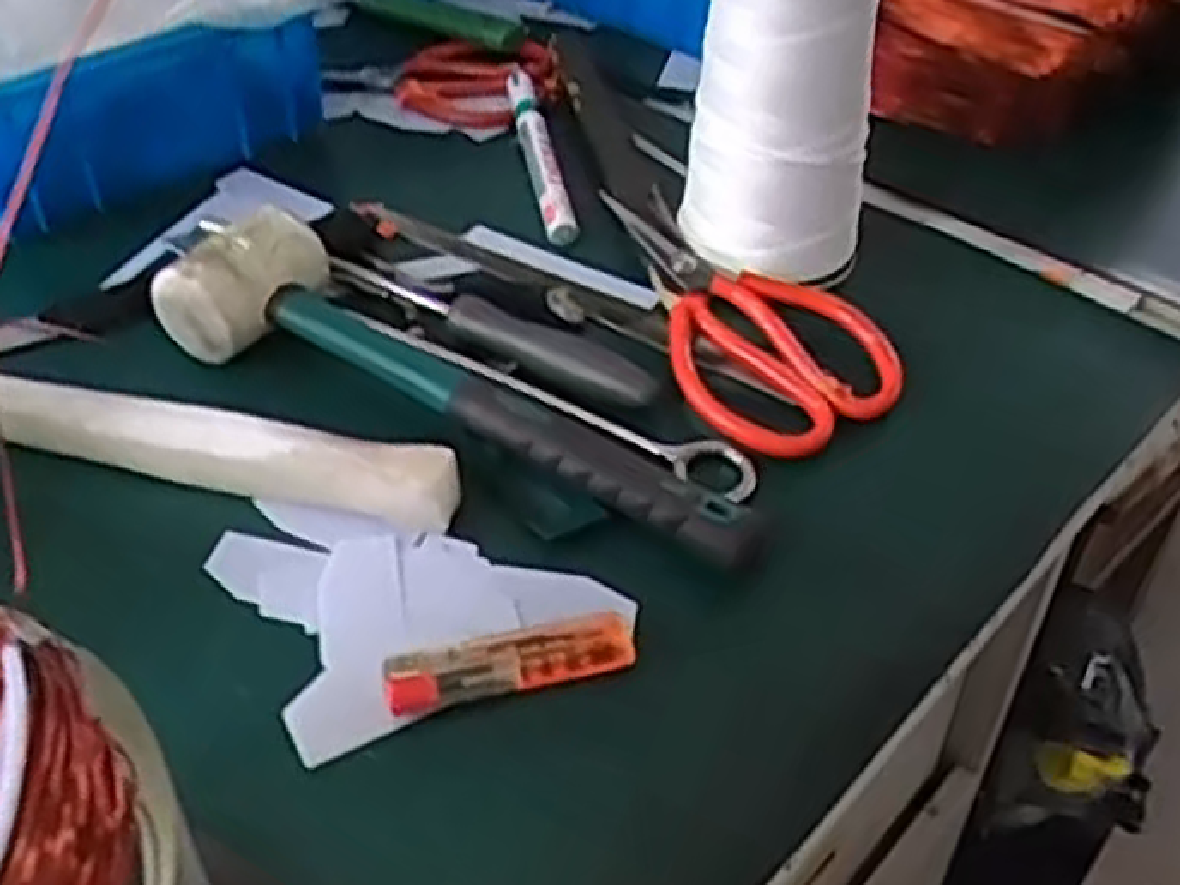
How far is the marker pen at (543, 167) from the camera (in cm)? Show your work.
Edges: (511, 69), (566, 245)
Actual span parallel to the image plane ≈ 9.7 cm
Span in pixels = √((566 - 511)² + (245 - 69)²) = 184 px
Focal length ≈ 1260 px
Depth = focal length · actual span / span in pixels = 1260 · 9.7 / 184 = 66.4 cm
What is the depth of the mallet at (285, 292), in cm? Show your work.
Edges: (155, 277), (764, 519)
Actual span parallel to the image plane ≈ 27.1 cm
Span in pixels = √((764 - 155)² + (519 - 277)²) = 655 px
Depth = focal length · actual span / span in pixels = 1260 · 27.1 / 655 = 52.1 cm
